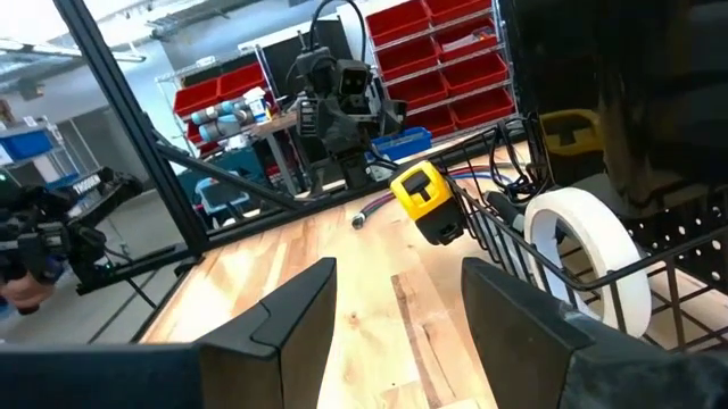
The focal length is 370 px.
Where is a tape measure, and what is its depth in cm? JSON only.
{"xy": [418, 185], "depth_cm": 36.1}
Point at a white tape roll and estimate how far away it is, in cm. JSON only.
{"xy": [567, 205], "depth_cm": 21.0}
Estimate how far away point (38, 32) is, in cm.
388.3
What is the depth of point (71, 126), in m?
4.318
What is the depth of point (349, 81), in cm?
57.4
